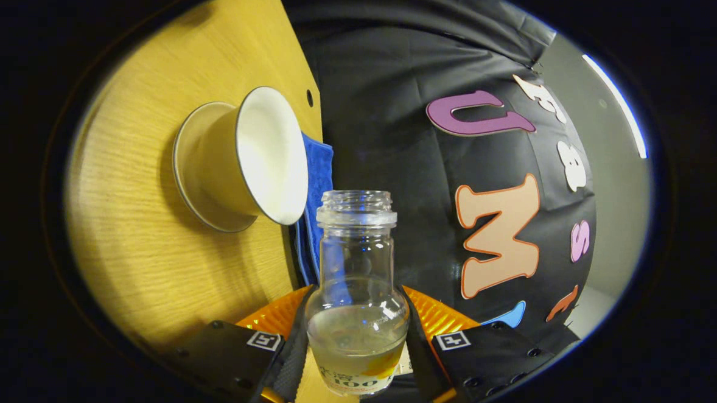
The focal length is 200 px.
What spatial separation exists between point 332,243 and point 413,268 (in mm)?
454

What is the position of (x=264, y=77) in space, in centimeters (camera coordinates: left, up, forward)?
(13.7, 20.4, 20.1)

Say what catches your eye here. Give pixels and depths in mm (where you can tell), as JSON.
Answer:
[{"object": "clear glass water bottle", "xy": [356, 246]}, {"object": "teacup", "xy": [243, 161]}, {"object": "cloth", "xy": [318, 185], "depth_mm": 316}]

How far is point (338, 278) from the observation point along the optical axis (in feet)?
0.29

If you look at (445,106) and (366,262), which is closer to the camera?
(366,262)

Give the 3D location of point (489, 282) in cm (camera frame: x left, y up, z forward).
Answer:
(-38.5, -26.8, 42.6)

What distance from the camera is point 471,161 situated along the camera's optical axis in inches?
19.18

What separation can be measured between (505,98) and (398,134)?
0.51 m

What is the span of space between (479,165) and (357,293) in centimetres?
55.9

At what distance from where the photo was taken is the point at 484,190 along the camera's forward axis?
466 mm

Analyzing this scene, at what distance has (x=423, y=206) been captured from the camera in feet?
1.63

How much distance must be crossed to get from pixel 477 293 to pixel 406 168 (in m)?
0.47

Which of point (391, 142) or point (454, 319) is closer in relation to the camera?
point (454, 319)

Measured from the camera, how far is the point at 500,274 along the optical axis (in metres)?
0.42

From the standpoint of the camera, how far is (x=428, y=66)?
0.54 m

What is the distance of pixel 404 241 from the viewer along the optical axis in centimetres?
49.1

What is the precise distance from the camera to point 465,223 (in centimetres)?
46.3
